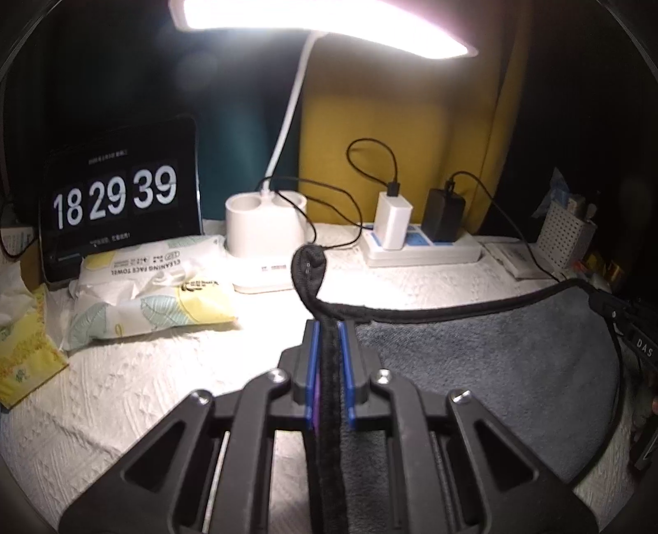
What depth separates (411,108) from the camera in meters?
0.258

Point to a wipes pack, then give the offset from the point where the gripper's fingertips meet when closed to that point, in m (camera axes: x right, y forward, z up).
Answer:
[156,287], offset (-0.146, 0.048, 0.015)

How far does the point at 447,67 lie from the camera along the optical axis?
0.700 feet

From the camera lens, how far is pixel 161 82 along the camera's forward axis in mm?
205

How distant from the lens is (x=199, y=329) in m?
0.197

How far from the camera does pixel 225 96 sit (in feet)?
0.765

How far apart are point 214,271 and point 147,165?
6.52 inches

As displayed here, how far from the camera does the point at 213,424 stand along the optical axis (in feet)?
0.194

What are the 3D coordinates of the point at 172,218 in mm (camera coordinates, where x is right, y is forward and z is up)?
(-181, 250, 54)

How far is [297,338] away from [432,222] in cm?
23.4

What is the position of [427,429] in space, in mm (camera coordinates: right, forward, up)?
(26, 52, -43)

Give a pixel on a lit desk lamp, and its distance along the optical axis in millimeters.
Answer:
[263,229], 264 millimeters

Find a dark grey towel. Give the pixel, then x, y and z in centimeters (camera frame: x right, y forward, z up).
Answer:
[493, 362], at (9.3, 11.1, -5.5)

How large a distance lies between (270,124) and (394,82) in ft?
0.527

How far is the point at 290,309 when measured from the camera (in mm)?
235

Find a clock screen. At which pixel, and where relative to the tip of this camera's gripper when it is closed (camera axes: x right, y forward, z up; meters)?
[119, 205], offset (-0.245, 0.085, 0.106)

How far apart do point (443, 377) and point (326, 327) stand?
0.066 meters

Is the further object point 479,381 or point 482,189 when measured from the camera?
point 482,189

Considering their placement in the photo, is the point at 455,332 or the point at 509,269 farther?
the point at 509,269

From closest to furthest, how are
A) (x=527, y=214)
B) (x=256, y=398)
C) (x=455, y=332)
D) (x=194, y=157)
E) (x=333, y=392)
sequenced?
1. (x=256, y=398)
2. (x=333, y=392)
3. (x=455, y=332)
4. (x=194, y=157)
5. (x=527, y=214)

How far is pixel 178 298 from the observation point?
0.580 ft
